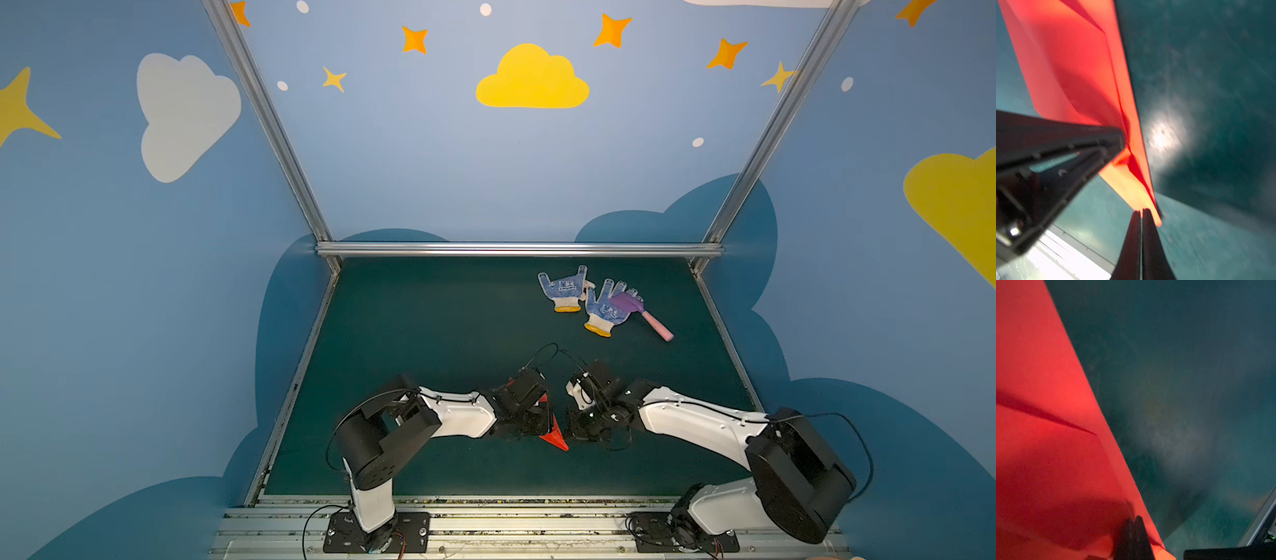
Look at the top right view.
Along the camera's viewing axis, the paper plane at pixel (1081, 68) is 3.9 inches out.
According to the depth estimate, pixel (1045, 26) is 3.9 inches from the camera.
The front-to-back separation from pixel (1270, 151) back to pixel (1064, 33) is 1.0 inches.
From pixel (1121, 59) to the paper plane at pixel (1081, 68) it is 1.2 inches.
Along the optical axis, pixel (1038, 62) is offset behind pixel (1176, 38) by 1.9 inches.
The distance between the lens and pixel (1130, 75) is 3.5 inches.
